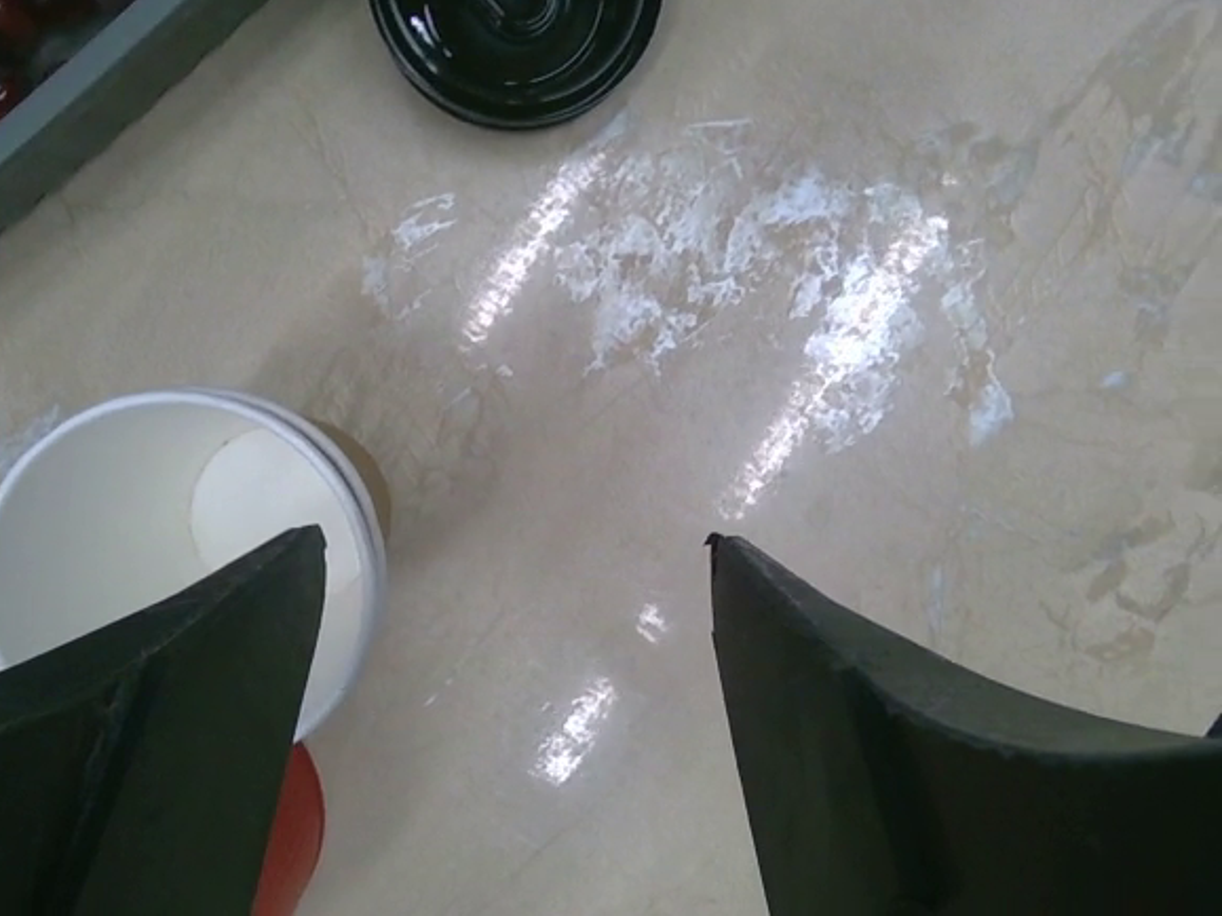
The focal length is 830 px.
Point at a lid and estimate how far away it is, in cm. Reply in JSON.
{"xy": [516, 9], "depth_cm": 26.0}
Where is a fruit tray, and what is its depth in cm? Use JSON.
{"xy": [150, 41], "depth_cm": 21.9}
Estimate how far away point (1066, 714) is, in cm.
7.4
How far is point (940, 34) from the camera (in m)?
0.286
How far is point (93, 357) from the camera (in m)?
0.282
